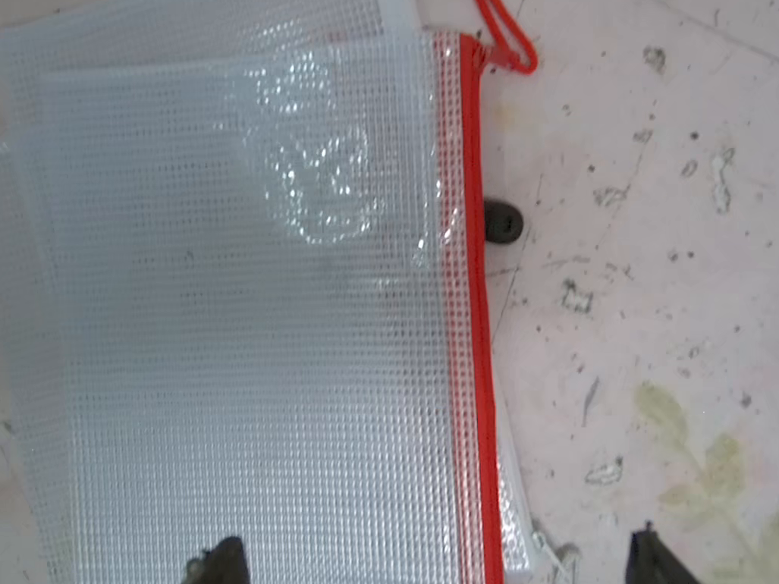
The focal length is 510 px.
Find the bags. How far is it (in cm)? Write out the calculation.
Pixel: (233, 304)
Opposite edges: (64, 398), (490, 378)
Size in pixels = √((490 - 64)² + (398 - 378)²) = 426 px
Actual size ≈ 17.0 cm
Distance from the camera = focal length × actual size / size in pixels = 510 × 17.0 / 426 = 20.4 cm
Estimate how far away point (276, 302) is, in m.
0.195
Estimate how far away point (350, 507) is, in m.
0.195
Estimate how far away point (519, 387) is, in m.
0.192
